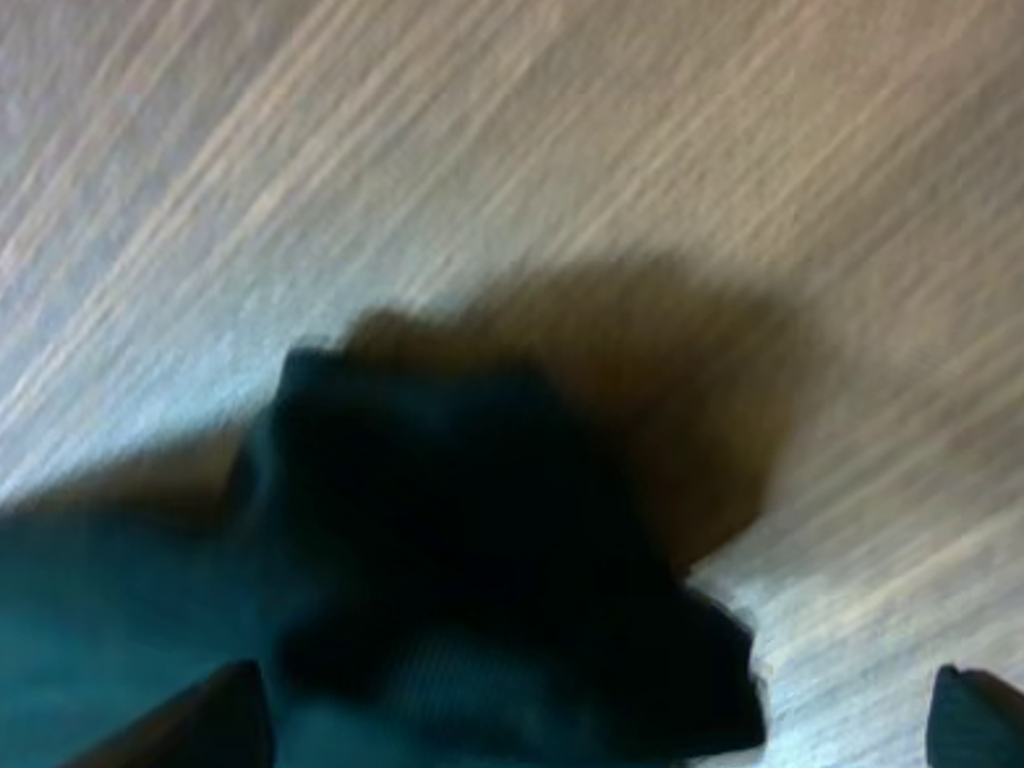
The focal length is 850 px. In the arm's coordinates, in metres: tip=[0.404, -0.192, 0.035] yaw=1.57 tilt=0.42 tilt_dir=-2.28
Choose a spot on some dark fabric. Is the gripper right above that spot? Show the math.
Dark fabric: pixel (450, 549)
Where the gripper would land: (706, 571)
Error right in the picture ≈ -0.042 m
Error up in the picture ≈ 0.002 m
Picture right, in the arm's axes = (cos(yaw), sin(yaw)) = (cos(1.57), sin(1.57)) = (0.001, 1.000)
Picture up, in the arm's axes = (-sin(yaw), cos(yaw)) = (-1.000, 0.001)
Move = error right × picture right + error up × picture up = -0.042 × (0.001, 1.000) + 0.002 × (-1.000, 0.001) = (-0.002, -0.042) m
New position = tip + move = (0.404, -0.192) + (-0.002, -0.042) = (0.402, -0.234) m
Length of the move = √((-0.002)² + (-0.042)²) = 0.042 m
Lined up (within 0.02 m)? 0.042 ≥ 0.02, so no
